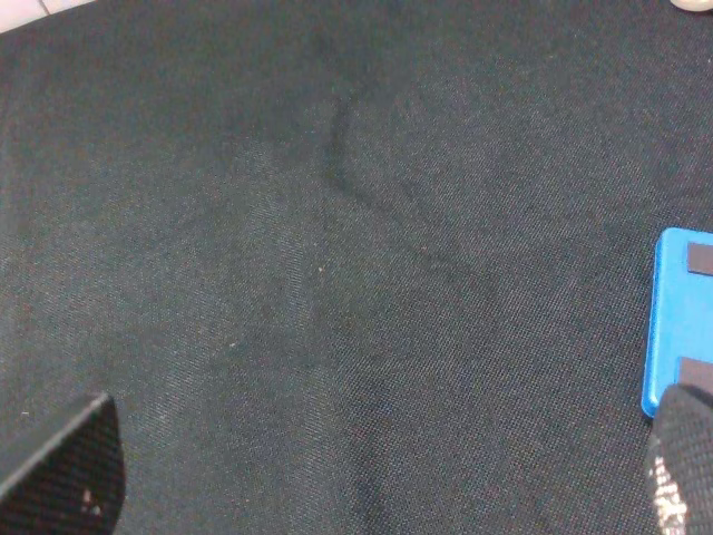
**Next: the spot at (44,172) or the spot at (68,33), which is closer to the camera?
a. the spot at (44,172) b. the spot at (68,33)**
a

**How far does the spot at (448,153) lie from the point of view of this shot?
a. 462 mm b. 917 mm**
a

**Which one's nearer, the spot at (584,83) or the spot at (597,321)?
a. the spot at (584,83) b. the spot at (597,321)**
b

**What's the camera's distance to the spot at (324,113)?
a. 732 mm b. 499 mm**
b

